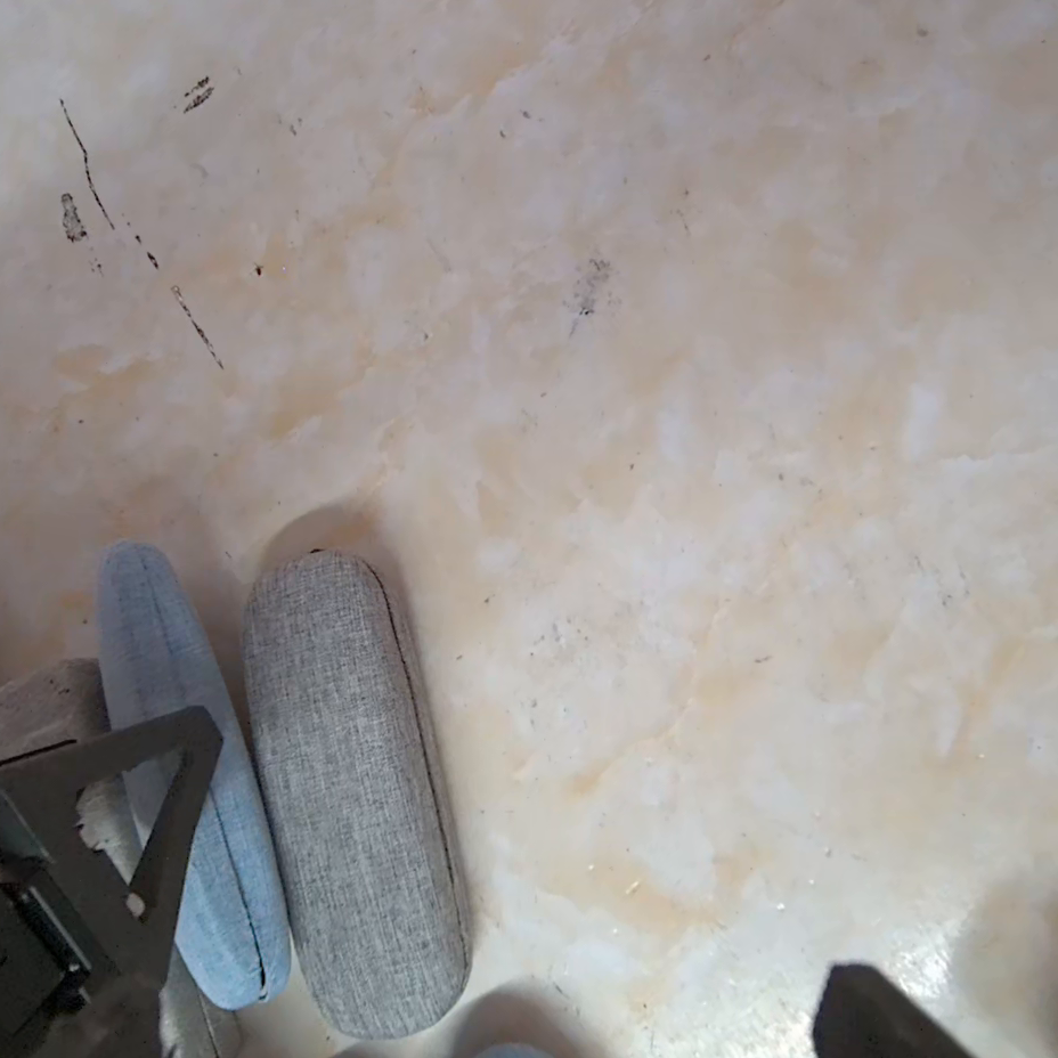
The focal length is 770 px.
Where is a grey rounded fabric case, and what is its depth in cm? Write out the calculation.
Location: (344, 755)
Endpoints: (268, 813), (438, 778)
Span in pixels = sqrt((438 - 268)**2 + (813 - 778)**2) = 174 px
Actual span ~ 6.1 cm
Depth = focal length * actual span / span in pixels = 770 * 6.1 / 174 = 27.0 cm
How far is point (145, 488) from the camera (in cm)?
33.1
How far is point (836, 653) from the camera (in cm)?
26.9
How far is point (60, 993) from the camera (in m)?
0.182
